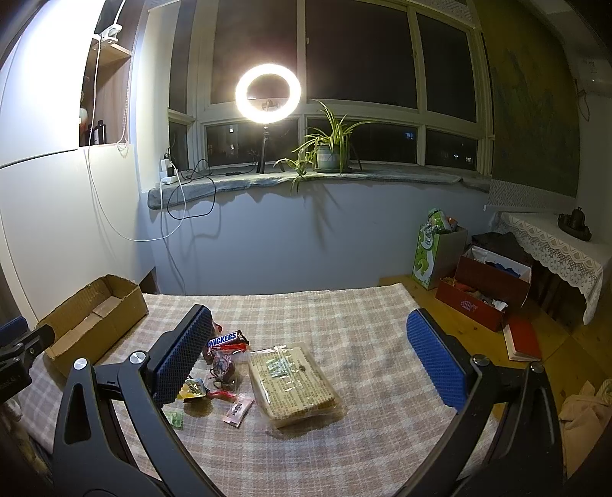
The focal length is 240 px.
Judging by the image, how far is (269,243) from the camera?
0.877 m

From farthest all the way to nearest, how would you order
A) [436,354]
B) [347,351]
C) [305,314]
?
1. [305,314]
2. [347,351]
3. [436,354]

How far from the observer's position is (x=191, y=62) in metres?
1.111

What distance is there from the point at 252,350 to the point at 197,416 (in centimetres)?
14.4

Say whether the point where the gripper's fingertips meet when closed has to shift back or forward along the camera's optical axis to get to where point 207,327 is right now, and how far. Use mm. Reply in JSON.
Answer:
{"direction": "back", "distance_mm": 29}

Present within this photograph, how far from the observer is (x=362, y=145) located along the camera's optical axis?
1513 mm

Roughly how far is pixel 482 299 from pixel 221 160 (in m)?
1.663

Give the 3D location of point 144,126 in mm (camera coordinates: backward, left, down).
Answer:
(-714, 667, -471)

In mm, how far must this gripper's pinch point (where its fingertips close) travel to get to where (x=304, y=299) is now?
345

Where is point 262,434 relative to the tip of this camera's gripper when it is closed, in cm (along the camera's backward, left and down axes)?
(-7.2, 5.2, 18.8)

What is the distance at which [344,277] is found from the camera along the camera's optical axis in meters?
0.954

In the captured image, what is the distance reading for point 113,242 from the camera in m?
0.591

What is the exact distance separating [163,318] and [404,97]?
1.870 meters

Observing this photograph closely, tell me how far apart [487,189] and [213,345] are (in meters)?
1.227

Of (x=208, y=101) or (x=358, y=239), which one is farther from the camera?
(x=208, y=101)

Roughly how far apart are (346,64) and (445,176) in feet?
3.543

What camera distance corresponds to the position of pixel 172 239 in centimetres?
83.7

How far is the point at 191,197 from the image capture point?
0.784 meters

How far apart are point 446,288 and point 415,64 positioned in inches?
65.09

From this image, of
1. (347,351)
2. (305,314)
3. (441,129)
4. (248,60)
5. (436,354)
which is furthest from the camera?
(441,129)

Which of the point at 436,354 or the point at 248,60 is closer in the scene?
the point at 436,354

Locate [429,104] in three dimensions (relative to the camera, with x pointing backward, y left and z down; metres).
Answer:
(-1.401, -0.938, -1.042)

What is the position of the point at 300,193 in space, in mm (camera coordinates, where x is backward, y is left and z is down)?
(-824, 24, -170)

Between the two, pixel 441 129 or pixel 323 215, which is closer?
pixel 323 215

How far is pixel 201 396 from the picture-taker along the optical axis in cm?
22.3

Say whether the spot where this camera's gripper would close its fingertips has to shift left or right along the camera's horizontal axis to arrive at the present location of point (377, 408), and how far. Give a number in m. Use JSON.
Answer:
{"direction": "right", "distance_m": 0.087}

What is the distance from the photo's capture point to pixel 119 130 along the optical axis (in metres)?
0.625
